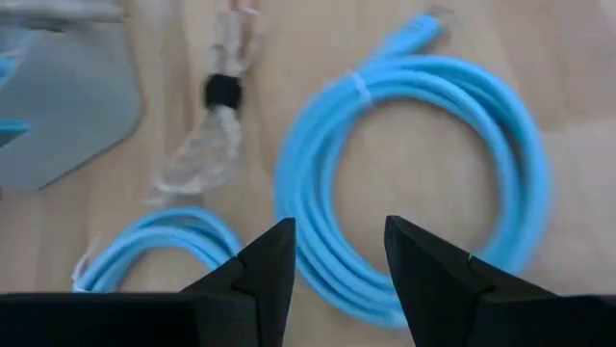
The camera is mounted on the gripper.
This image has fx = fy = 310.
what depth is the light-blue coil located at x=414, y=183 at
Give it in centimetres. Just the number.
16.3
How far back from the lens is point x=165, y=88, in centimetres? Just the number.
22.8
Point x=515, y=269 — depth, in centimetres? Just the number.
13.2
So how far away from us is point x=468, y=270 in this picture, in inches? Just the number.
2.6
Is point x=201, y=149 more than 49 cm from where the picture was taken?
No
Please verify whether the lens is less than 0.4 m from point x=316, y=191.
Yes
